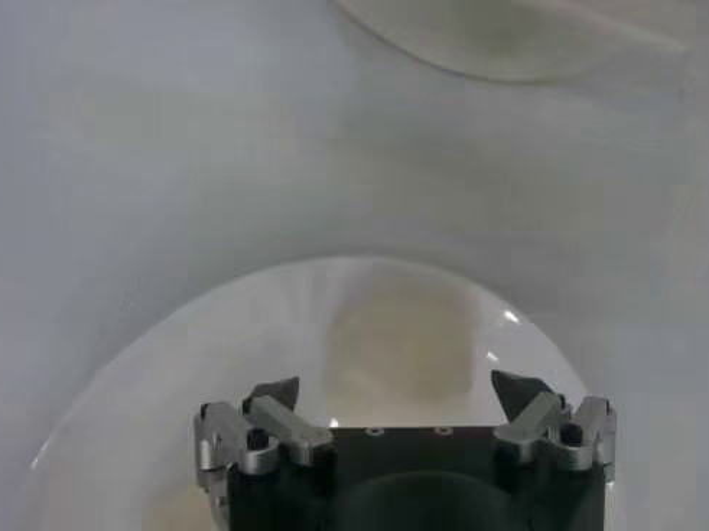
closest to lens, the spot at (672, 156) or the pale bun near (402, 339) = pale bun near (402, 339)
more distant of the spot at (552, 116) / the spot at (316, 286) = spot at (552, 116)
the spot at (136, 80) z distance from camera (mm) = 246
depth reading for the spot at (353, 380) (mm) = 255
closer one (the spot at (33, 471), the spot at (534, 146)) = spot at (33, 471)
point-to-point distance the spot at (136, 80)–the spot at (534, 146) (mm) = 223
